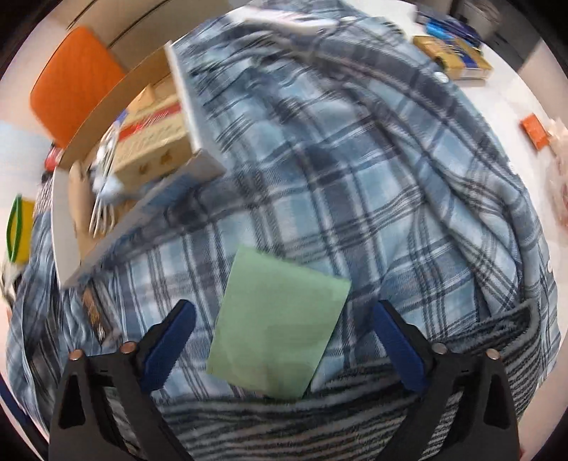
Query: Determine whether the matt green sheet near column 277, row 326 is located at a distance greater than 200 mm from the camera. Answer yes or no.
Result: no
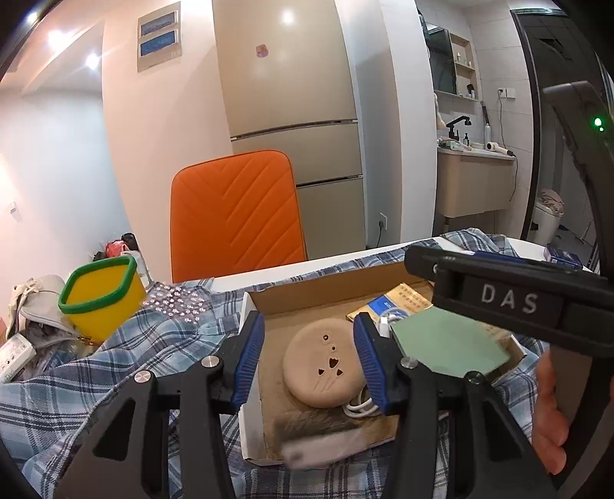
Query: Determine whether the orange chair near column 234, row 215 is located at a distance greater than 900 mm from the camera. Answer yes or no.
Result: no
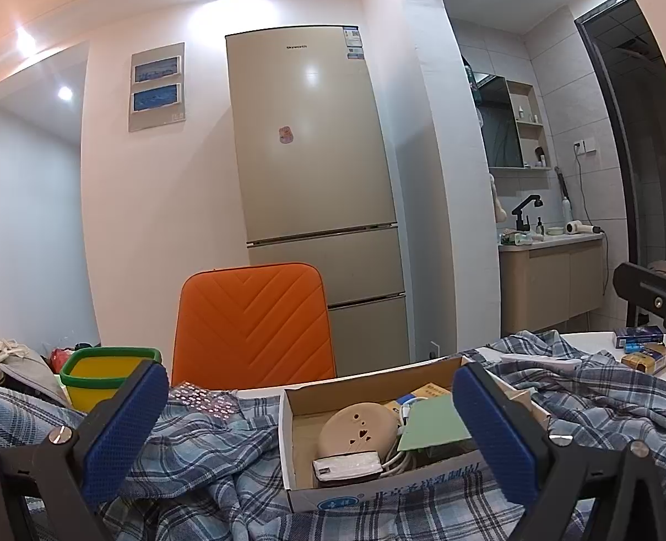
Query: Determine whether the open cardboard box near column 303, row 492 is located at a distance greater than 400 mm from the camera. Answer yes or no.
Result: no
